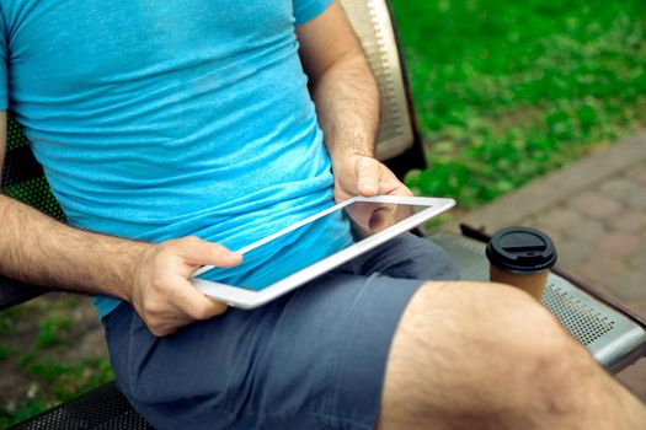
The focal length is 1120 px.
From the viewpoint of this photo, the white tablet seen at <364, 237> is 106.1 centimeters away.
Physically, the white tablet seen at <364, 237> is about 24.8 centimeters in length.
